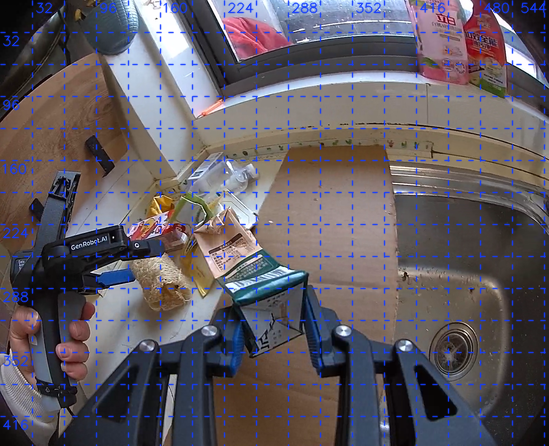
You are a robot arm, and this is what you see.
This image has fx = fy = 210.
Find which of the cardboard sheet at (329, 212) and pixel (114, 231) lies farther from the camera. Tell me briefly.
Looks like the cardboard sheet at (329, 212).
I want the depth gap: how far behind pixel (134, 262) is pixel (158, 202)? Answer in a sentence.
Depth difference is 4.6 in.
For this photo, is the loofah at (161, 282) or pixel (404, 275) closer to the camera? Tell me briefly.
The loofah at (161, 282), by the look of it.
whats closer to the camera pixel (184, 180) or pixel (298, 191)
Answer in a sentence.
Pixel (298, 191) is nearer the lens.
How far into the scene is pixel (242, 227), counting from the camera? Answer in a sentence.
That's 5.8 in.
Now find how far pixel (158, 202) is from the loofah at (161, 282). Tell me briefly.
Around 7.6 in, point to point.
